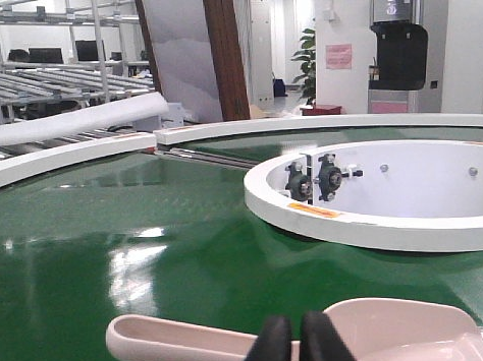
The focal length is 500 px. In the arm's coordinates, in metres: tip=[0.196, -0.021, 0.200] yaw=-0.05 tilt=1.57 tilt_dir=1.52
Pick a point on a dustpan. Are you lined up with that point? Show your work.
Dustpan: at (420, 356)
Going straight down, the gripper lands at: (293, 347)
Offset right in the image ~ 0.102 m
Offset up in the image ~ 0.244 m
Image right, in the arm's axes = (cos(yaw), sin(yaw)) = (cos(-0.05), sin(-0.05)) = (0.999, -0.050)
Image up, in the arm's axes = (-sin(yaw), cos(yaw)) = (0.050, 0.999)
Move = offset right * image right + offset up * image up = 0.102 * (0.999, -0.050) + 0.244 * (0.050, 0.999) = (0.114, 0.239) m
Target = tip + move = (0.196, -0.021) + (0.114, 0.239) = (0.310, 0.218) m
Distance to move = sqrt(0.114**2 + 0.239**2) = 0.265 m
Lined up (within 0.02 m)? 0.265 >= 0.02, so no
